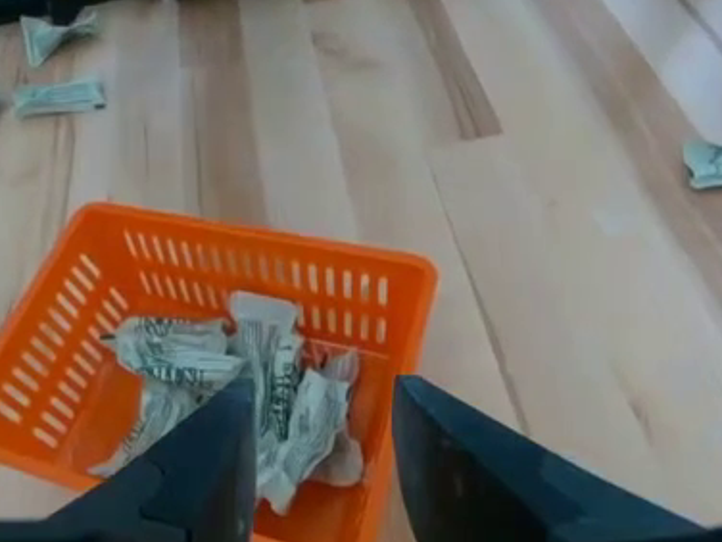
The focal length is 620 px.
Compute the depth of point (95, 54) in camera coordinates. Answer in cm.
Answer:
41.7 cm
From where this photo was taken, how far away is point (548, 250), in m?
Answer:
0.302 m
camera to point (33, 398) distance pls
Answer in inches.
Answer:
9.1 in
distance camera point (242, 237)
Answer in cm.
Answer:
24.3 cm
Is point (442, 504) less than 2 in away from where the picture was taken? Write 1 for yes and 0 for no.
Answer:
0
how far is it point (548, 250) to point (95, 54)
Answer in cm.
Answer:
32.6 cm
